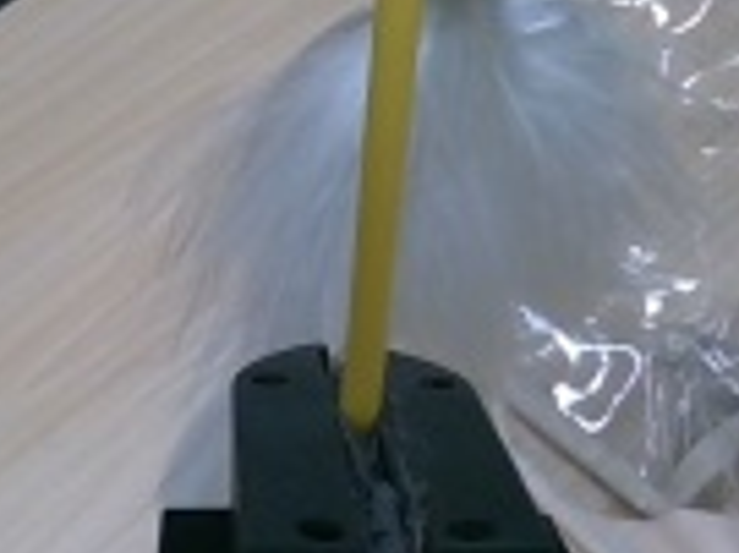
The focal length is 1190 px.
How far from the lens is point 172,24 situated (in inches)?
20.60

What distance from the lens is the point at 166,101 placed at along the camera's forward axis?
49.7 cm

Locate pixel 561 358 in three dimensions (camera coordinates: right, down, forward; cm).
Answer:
(6.2, 2.8, 40.2)

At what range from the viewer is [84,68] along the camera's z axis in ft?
1.683

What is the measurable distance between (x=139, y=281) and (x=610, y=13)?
218 millimetres

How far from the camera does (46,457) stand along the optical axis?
1.319 ft

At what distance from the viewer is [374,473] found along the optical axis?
0.106 metres

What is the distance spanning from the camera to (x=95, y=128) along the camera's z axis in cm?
49.1

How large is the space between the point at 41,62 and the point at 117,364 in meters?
0.165

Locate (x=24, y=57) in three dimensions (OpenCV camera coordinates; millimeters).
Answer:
(-152, -96, 520)

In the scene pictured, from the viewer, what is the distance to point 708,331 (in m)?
0.411

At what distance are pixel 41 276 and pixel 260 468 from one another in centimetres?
37.6

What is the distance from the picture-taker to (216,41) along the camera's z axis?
0.515 m

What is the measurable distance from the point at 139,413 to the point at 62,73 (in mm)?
176

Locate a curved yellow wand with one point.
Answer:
(396, 62)
